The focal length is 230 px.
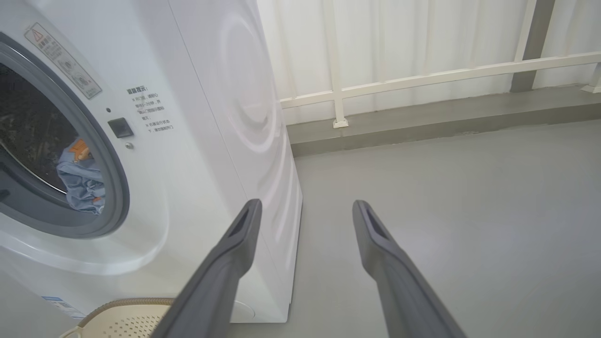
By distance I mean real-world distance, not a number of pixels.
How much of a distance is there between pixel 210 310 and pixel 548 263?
2.438ft

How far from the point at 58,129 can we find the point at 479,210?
3.360 ft

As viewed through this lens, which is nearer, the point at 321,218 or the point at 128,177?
the point at 128,177

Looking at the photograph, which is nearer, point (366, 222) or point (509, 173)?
point (366, 222)

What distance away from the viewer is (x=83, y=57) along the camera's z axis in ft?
0.686

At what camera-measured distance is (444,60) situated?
1.019 metres

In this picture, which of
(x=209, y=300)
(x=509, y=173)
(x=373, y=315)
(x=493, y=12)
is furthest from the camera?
(x=493, y=12)

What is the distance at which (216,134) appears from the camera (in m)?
0.288

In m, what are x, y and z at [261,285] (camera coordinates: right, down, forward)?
(-0.066, 0.173, 0.405)

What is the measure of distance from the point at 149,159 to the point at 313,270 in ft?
1.556

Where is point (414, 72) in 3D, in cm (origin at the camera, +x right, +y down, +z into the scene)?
(54.3, -54.4, 106.0)

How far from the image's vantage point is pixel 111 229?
1.250 ft

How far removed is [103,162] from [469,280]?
71.6 centimetres

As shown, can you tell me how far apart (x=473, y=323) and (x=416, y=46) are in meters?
1.077

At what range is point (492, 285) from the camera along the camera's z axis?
0.484 meters

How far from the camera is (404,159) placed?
963 mm

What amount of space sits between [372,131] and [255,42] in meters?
0.732

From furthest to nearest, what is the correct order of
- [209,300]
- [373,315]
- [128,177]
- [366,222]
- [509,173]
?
1. [509,173]
2. [373,315]
3. [128,177]
4. [366,222]
5. [209,300]

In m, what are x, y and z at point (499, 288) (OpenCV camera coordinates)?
(0.432, 0.216, 0.474)

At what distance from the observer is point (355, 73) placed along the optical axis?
1.085 m

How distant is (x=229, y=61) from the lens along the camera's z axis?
34.6 centimetres

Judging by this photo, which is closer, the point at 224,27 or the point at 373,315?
the point at 224,27

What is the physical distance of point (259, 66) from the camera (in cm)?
50.5
